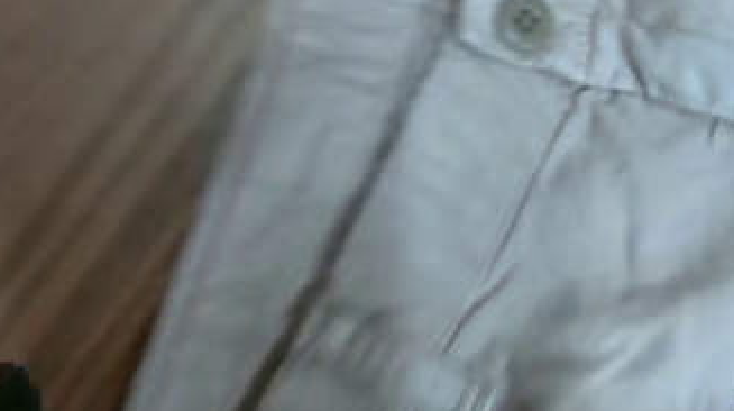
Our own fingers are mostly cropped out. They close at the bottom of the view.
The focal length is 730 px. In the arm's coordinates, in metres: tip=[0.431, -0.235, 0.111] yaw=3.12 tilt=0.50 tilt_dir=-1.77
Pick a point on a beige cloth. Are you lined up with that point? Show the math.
Beige cloth: pixel (665, 203)
Where the gripper would land: (349, 277)
Error right in the image ~ 0.098 m
Error up in the image ~ 0.022 m
Image right, in the arm's axes = (cos(yaw), sin(yaw)) = (cos(3.12), sin(3.12)) = (-1.000, 0.022)
Image up, in the arm's axes = (-sin(yaw), cos(yaw)) = (-0.022, -1.000)
Move = error right * image right + error up * image up = 0.098 * (-1.000, 0.022) + 0.022 * (-0.022, -1.000) = (-0.098, -0.020) m
New position = tip + move = (0.431, -0.235) + (-0.098, -0.020) = (0.333, -0.255) m
Length of the move = sqrt((-0.098)**2 + (-0.020)**2) = 0.100 m
Lined up (within 0.02 m)? 0.100 >= 0.02, so no
